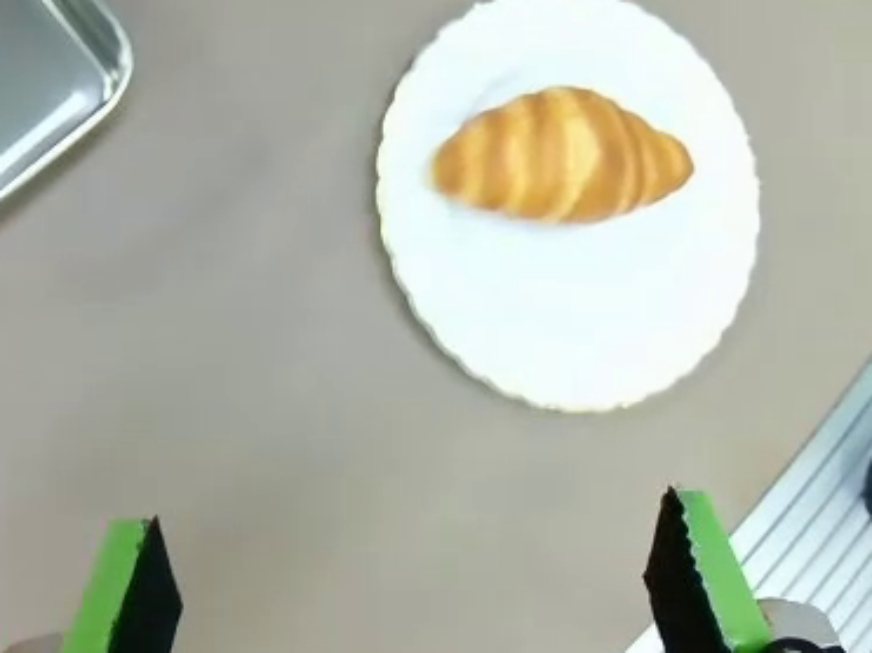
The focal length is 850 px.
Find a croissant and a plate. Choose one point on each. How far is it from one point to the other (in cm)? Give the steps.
Croissant: at (558, 153), depth ≈ 38.8 cm
Plate: at (593, 313), depth ≈ 43.5 cm
Gap in the image plane ≈ 8.1 cm
Depth gap = 43.5 - 38.8 = 4.7 cm
Distance = sqrt(gap in the image plane^2 + depth gap^2) = sqrt(8.1^2 + 4.7^2) = 9.4 cm
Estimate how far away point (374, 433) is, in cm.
41.7
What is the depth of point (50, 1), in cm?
38.2
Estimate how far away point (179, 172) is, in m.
0.40
